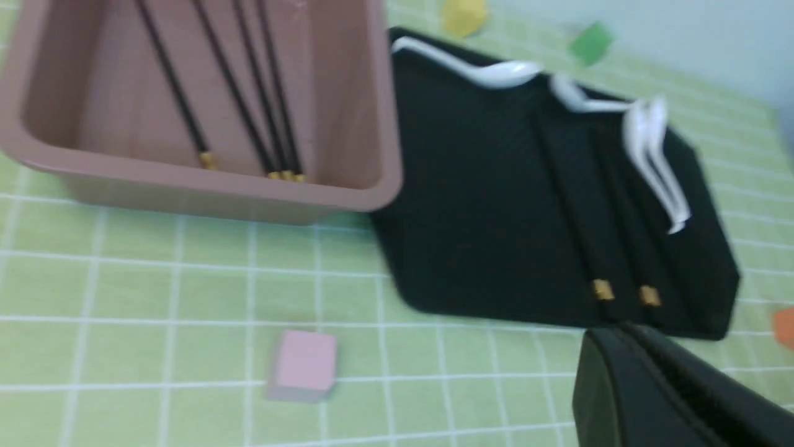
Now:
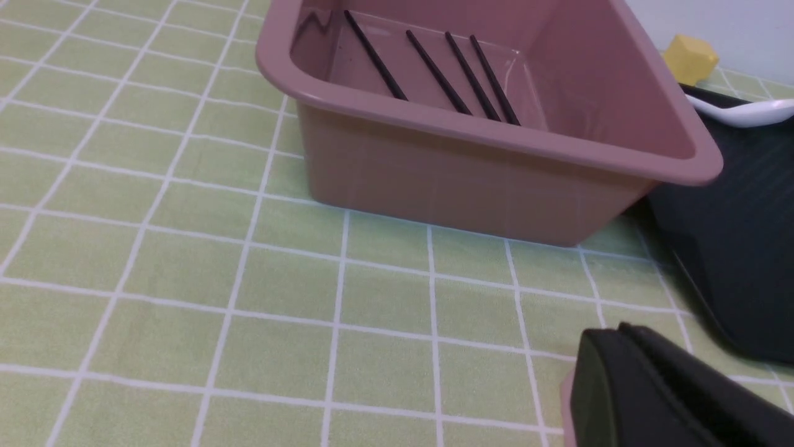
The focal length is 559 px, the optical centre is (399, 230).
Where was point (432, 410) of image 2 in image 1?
[161, 380]
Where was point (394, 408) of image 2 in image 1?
[130, 383]
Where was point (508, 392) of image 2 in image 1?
[227, 358]
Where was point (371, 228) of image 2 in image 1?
[125, 223]
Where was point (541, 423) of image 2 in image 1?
[249, 378]
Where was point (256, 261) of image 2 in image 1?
[12, 267]
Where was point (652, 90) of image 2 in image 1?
[369, 107]
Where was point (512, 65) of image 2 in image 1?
[291, 24]
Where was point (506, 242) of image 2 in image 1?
[251, 226]
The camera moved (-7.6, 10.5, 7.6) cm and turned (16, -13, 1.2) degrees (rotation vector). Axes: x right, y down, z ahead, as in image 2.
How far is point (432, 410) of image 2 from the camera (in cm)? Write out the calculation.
Match in image 1: (161, 380)
Lens distortion: small
Without the rotation = (161, 380) rotated by (-16, 13, -1.2) degrees = (286, 552)
Parallax in x = 286 − 432 = -146 px
Pixels from centre = 286 − 399 = -113 px
Depth = (focal length × move right − pixels from centre × move ahead) / parallax = (559 × (-7.6) − (-113) × 7.6) / (-146) = (-4248.4 − (-858.8)) / (-146) = -3389.6 / (-146) = 23.2 cm
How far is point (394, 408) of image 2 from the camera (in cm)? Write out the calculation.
Match in image 1: (130, 383)
Lens distortion: small
Without the rotation = (130, 383) rotated by (-16, 13, -1.2) degrees = (256, 553)
Parallax in y = 553 − 408 = 145 px
Pixels from centre = 553 − 230 = 323 px
Depth = (focal length × move down − pixels from centre × move ahead) / parallax = (559 × 10.5 − 323 × 7.6) / 145 = (5869.5 − 2454.8) / 145 = 3414.7 / 145 = 23.5 cm
